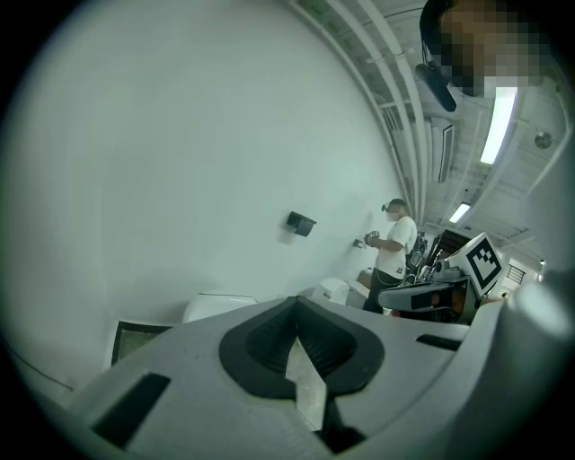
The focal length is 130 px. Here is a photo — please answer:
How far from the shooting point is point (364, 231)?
174.6 cm

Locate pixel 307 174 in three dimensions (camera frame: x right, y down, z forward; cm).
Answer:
(11.2, -39.3, 91.3)

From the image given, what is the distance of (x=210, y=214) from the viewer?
25.38 inches

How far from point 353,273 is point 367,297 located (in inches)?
20.88

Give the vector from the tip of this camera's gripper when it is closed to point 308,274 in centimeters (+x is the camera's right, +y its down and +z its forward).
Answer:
(15.7, 38.0, 118.6)

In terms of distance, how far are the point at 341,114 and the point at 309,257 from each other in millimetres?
1289

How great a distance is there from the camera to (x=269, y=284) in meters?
1.042

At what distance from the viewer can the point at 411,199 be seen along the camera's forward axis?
245.0 cm

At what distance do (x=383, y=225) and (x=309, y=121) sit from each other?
214.8 centimetres

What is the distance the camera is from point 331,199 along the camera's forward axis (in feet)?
3.758

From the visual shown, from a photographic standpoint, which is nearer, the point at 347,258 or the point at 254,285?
the point at 254,285

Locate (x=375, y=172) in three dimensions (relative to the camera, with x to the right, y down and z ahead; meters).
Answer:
(1.029, -0.725, 1.456)

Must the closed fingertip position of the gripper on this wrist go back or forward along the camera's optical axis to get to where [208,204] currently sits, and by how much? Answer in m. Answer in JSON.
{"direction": "forward", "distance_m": 0.514}

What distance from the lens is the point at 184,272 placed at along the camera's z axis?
63.8 cm

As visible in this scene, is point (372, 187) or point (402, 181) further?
point (402, 181)

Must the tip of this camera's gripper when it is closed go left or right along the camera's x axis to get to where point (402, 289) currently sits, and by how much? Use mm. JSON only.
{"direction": "right", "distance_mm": 153}

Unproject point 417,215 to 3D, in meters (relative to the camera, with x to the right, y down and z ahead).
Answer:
(3.180, -0.390, 2.720)

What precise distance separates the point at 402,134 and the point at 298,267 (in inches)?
80.54

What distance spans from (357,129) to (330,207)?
82.2cm

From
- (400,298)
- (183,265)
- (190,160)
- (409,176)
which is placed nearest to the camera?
(400,298)

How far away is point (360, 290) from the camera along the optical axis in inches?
66.00

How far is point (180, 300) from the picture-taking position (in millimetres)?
654

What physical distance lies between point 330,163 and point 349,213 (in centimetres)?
59.0

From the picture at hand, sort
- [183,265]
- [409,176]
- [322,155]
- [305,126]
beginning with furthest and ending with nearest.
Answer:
[409,176] → [322,155] → [305,126] → [183,265]

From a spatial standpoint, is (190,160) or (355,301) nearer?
(190,160)

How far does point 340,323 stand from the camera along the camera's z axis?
0.065 meters

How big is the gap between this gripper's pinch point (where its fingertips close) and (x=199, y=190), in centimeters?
69.9
